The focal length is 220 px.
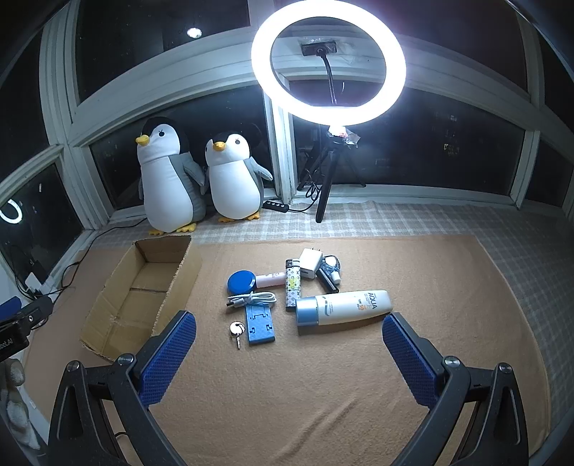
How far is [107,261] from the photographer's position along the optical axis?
0.473m

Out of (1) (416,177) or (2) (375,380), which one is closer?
(2) (375,380)

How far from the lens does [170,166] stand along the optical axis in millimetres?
444

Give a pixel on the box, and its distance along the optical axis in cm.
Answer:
[140, 298], 36.5 cm

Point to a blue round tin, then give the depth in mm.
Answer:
[241,281], 370 mm

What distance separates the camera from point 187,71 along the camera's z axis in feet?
1.118

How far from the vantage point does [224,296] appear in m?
0.365

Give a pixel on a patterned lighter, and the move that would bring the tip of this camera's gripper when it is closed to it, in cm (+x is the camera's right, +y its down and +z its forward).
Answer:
(291,287), offset (0.5, 2.4, 21.7)

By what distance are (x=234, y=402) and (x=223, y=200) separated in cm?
41.4

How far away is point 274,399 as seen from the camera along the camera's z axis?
232mm

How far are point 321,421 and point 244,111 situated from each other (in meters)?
0.627

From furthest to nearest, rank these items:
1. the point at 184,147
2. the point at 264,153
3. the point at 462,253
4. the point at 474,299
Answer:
1. the point at 264,153
2. the point at 184,147
3. the point at 462,253
4. the point at 474,299

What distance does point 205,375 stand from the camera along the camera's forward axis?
259mm

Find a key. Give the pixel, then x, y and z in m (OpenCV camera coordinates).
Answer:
(237,329), at (-0.077, 0.120, 0.312)

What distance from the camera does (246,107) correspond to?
1.508ft

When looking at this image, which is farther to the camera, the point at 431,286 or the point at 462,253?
the point at 462,253

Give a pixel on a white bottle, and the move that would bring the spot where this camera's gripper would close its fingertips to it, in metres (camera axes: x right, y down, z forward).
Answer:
(344, 307), offset (0.079, 0.046, 0.169)

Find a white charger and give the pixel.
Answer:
(310,264)

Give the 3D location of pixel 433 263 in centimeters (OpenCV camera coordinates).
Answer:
(28.9, 2.9, 37.1)

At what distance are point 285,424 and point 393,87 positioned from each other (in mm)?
517

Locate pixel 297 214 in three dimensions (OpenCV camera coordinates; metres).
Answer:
(0.024, -0.084, 0.536)

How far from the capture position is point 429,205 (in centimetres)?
53.6

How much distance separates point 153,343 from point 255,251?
1.221ft
